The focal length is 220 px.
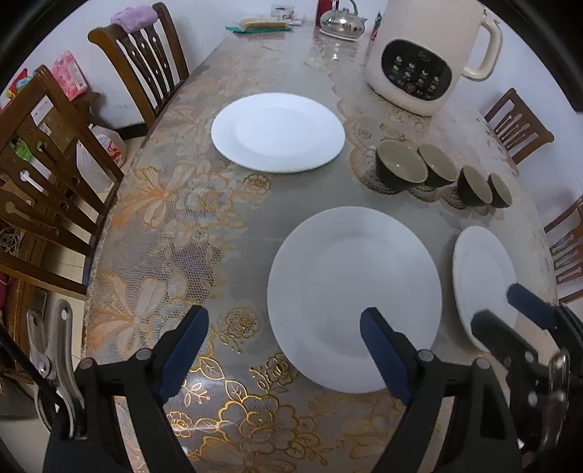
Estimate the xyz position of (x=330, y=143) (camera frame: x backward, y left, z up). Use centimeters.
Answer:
(-21.8, -5.1, 11.3)

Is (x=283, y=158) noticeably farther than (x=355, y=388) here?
Yes

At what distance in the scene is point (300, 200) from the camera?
0.652 ft

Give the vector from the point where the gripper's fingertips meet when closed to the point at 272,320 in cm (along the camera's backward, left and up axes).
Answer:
(-1.7, 0.7, -1.4)

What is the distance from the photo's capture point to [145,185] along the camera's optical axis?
7.76 inches

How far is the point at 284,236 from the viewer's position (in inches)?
7.26

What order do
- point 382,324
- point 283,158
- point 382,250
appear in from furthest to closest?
point 283,158 → point 382,250 → point 382,324

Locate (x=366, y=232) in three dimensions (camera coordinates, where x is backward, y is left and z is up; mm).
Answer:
(-189, -74, 14)

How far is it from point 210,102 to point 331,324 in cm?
31.5

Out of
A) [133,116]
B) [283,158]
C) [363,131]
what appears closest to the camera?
[283,158]

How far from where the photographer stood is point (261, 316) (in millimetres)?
159

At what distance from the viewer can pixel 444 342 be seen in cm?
15.5

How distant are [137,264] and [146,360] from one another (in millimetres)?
130

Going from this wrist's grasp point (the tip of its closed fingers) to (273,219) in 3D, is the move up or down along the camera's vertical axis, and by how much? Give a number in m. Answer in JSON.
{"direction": "up", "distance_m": 0.060}

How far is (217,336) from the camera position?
5.92 inches

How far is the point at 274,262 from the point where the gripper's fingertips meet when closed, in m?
0.040

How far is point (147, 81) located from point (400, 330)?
3.076 feet

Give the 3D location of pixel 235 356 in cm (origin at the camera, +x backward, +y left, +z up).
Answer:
(-14.6, 3.4, -7.8)

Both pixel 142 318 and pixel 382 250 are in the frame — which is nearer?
pixel 142 318

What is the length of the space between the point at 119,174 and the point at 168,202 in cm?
45.9

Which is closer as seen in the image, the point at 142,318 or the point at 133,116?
the point at 142,318

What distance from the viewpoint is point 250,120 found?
0.231 meters

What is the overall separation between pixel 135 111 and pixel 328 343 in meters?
1.642

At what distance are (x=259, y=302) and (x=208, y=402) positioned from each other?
89 millimetres

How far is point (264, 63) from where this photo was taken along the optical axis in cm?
32.3

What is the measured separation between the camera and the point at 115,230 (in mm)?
176

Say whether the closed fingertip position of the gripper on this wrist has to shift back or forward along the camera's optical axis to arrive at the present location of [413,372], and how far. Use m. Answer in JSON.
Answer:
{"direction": "back", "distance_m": 0.070}
